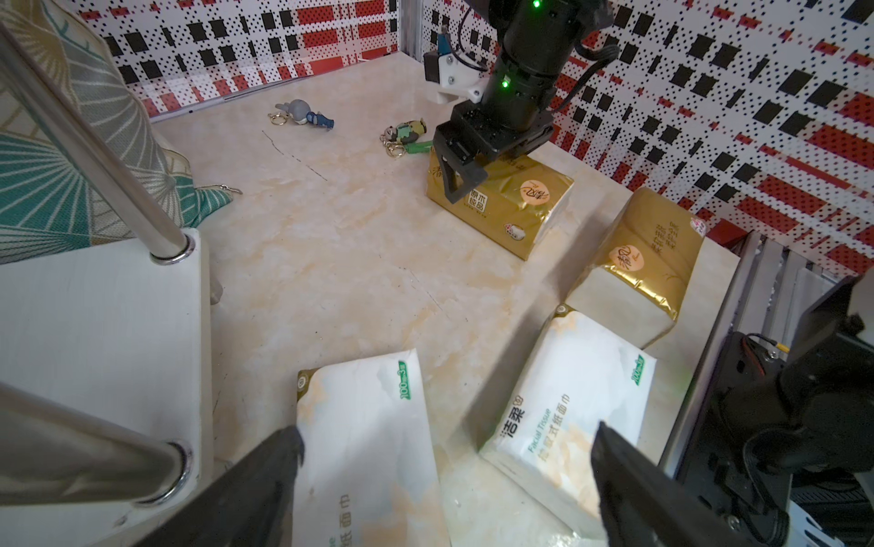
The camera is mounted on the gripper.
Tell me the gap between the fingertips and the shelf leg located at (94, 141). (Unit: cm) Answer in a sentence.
The distance separating the shelf leg located at (94, 141) from the fingertips is 24.2 cm.
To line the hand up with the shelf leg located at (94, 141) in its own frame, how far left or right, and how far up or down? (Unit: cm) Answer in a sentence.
It's 19.6 cm to the left and 7.0 cm up in the gripper's frame.
